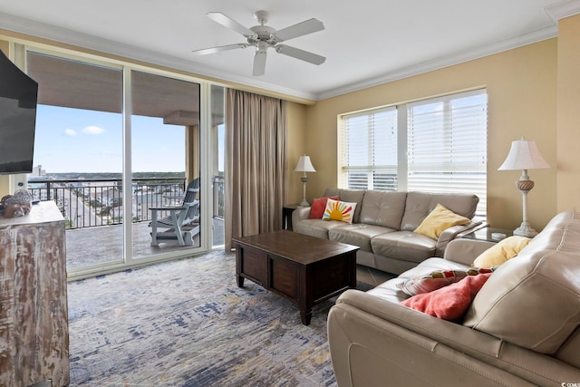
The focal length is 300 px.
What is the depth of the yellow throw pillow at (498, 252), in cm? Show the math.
Opposite edges: (475, 267), (527, 237)
True span ~ 37.4 cm
Apparent span = sqrt((527 - 475)**2 + (267 - 237)**2) = 60 px
Distance from the camera = focal length * true span / apparent span = 300 * 37.4 / 60 = 187.0 cm
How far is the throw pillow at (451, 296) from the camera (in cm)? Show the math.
Opposite edges: (404, 305), (491, 273)
True span ~ 34.1 cm
Apparent span = sqrt((491 - 404)**2 + (305 - 273)**2) = 93 px
Distance from the camera = focal length * true span / apparent span = 300 * 34.1 / 93 = 110.0 cm
